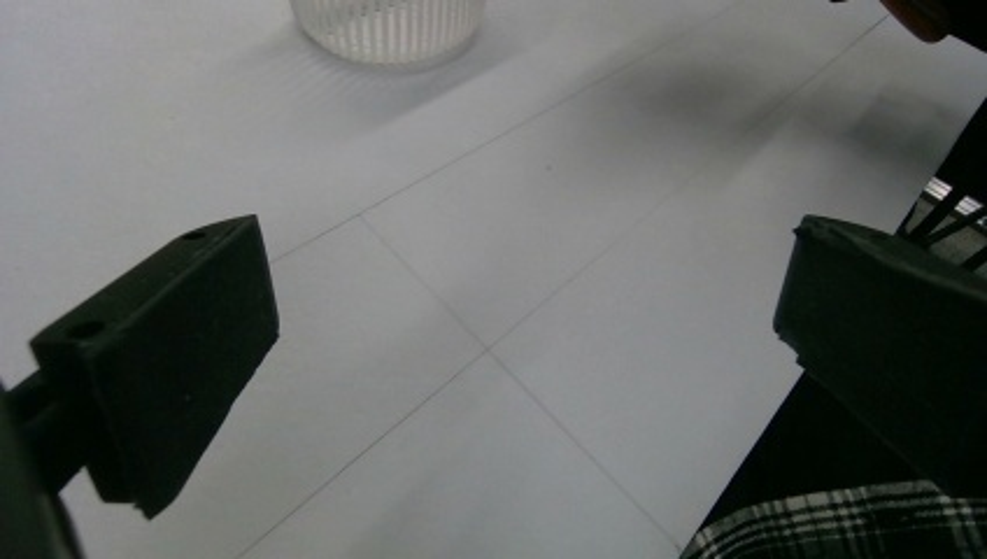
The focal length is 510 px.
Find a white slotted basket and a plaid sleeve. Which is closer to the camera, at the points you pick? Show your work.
White slotted basket: pixel (378, 31), depth ≈ 28.6 cm
Plaid sleeve: pixel (878, 520), depth ≈ 21.9 cm
Compare the depths: 21.9 < 28.6
Closer: plaid sleeve
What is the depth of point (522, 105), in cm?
31.3
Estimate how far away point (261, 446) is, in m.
0.18
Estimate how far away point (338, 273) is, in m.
0.23
